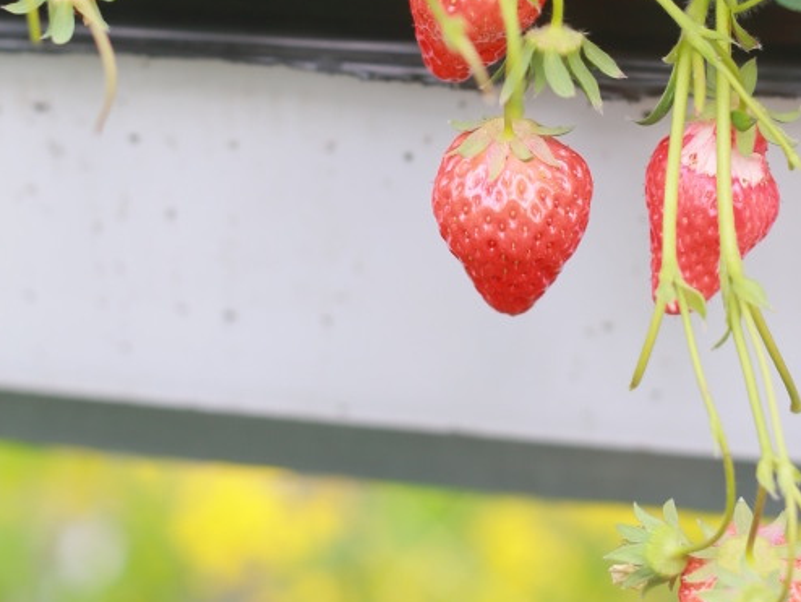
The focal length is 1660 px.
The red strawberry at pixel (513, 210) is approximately 0.033 m in width.
